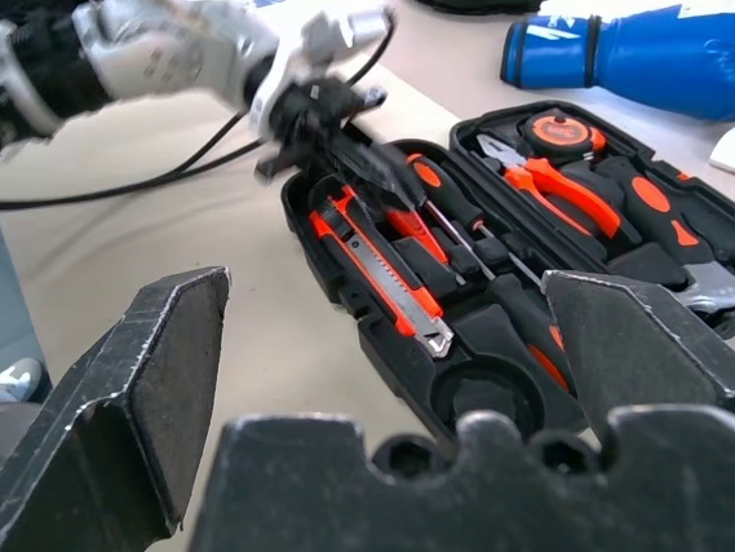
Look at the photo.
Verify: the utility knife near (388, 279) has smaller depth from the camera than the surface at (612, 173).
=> Yep.
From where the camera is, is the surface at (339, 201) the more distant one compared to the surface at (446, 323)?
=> Yep.
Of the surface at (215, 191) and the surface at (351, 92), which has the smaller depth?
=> The surface at (351, 92) sits closer.
